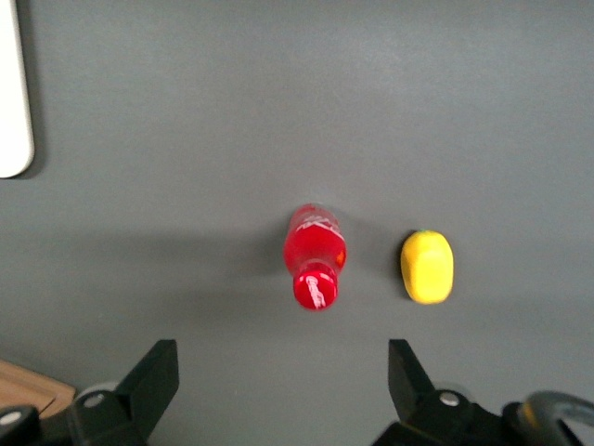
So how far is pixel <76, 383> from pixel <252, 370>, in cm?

22.6 cm

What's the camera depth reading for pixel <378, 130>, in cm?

38.1 cm

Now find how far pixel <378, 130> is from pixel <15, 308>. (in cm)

47.4 cm

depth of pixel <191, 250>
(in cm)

41.0 cm

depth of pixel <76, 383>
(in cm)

44.9 cm

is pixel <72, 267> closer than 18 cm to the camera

no

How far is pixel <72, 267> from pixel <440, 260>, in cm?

41.5 cm

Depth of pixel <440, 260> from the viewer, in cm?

37.3 cm

